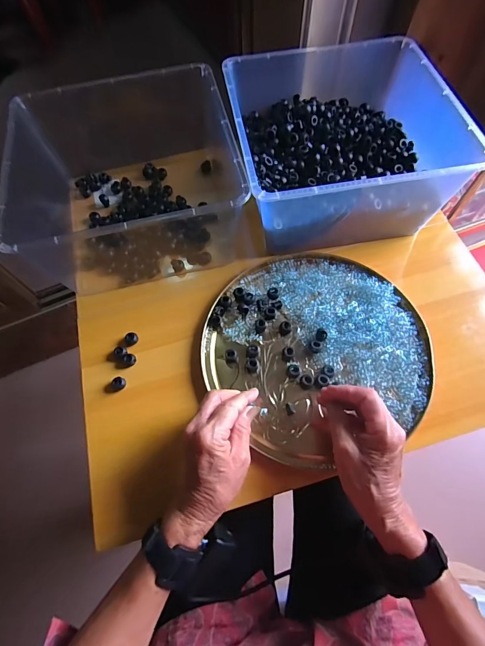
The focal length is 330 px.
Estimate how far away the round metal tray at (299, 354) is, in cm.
45.4
